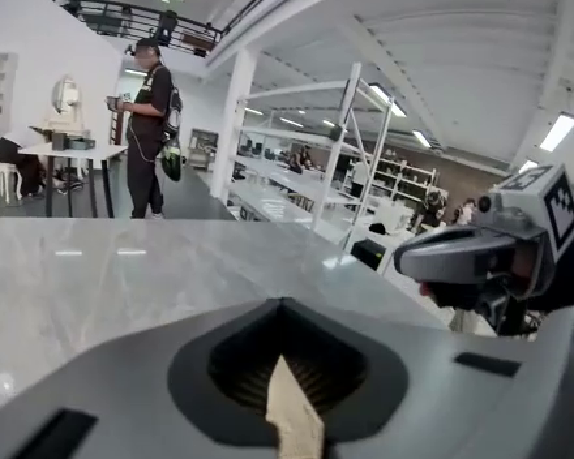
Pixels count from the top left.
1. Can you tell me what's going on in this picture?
A wide-angle view from a gripper over a shiny pale tabletop shows a large workshop-like room with white shelving, a person in dark clothes standing on the left, and another gripper-like device with a black-and-white marker on the right.
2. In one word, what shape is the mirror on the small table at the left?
Oval
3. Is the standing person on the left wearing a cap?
Yes, a dark cap.
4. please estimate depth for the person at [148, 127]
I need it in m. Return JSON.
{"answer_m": 1.196}
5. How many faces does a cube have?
Six faces.
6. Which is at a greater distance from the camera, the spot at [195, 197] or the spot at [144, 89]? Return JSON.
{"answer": "spot at [195, 197]"}
